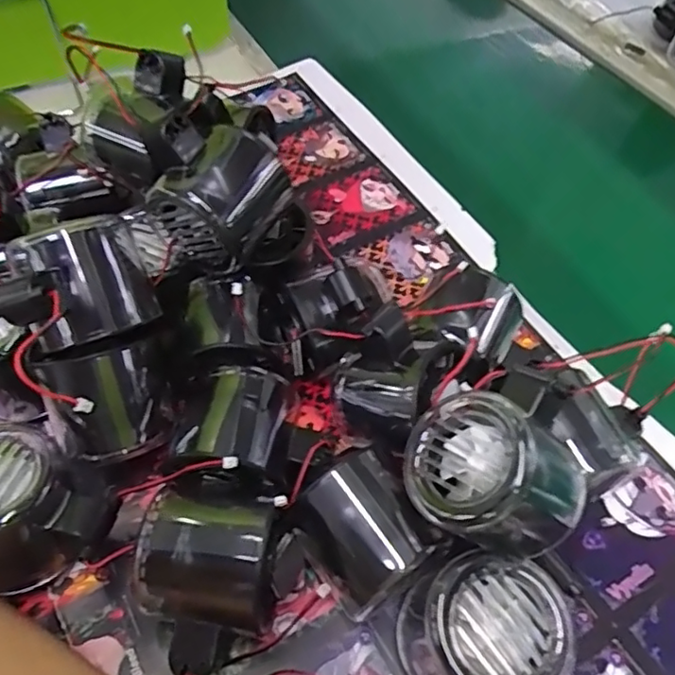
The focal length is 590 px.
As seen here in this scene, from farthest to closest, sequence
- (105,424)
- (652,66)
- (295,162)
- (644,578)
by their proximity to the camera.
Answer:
(652,66), (295,162), (105,424), (644,578)

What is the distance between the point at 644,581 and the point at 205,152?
297 mm

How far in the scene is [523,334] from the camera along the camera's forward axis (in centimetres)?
36.6

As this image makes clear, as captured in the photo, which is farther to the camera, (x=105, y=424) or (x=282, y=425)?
(x=105, y=424)

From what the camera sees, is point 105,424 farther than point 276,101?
No

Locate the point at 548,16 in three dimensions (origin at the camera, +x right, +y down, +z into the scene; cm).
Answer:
(22.8, -34.6, 63.9)

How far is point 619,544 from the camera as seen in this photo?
297 millimetres

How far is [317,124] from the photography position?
0.479m

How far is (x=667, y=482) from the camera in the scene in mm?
316

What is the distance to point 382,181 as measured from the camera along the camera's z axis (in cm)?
44.2

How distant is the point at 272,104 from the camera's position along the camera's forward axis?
48.7cm

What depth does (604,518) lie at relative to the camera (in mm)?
302

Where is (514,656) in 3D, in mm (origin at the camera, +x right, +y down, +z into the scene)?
(68, 122, 226)

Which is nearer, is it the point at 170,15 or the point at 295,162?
the point at 170,15

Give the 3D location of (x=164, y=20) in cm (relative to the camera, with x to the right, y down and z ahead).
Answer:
(-11.1, -20.4, 38.2)

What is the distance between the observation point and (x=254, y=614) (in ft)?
0.795

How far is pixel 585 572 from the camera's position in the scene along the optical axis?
0.944ft

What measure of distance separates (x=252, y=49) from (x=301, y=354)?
363 mm

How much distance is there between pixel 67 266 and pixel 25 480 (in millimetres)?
96

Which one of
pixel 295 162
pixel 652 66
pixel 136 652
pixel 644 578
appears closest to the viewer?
pixel 136 652

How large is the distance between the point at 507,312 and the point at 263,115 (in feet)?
0.682

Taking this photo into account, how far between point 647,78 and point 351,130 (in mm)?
321

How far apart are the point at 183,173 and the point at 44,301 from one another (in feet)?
0.290
